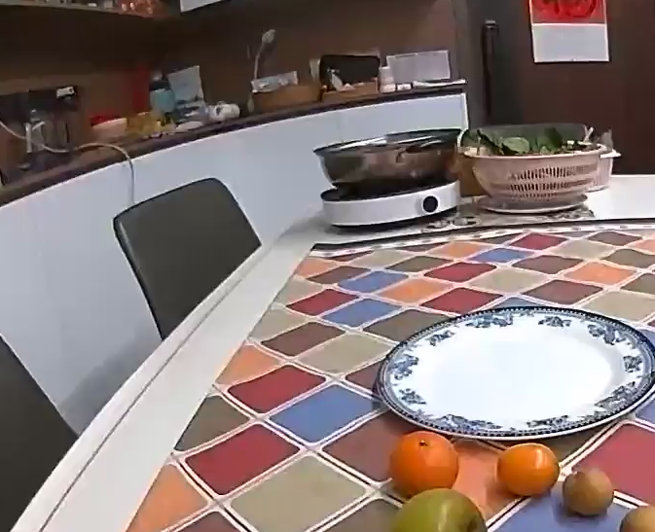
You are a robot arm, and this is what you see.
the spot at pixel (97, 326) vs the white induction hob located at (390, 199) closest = white induction hob located at (390, 199)
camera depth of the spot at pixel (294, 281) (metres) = 0.821
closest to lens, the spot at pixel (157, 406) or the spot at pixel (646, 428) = spot at pixel (646, 428)
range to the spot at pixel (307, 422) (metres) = 0.440
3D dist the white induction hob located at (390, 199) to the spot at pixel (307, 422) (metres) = 0.597
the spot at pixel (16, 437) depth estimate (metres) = 0.791
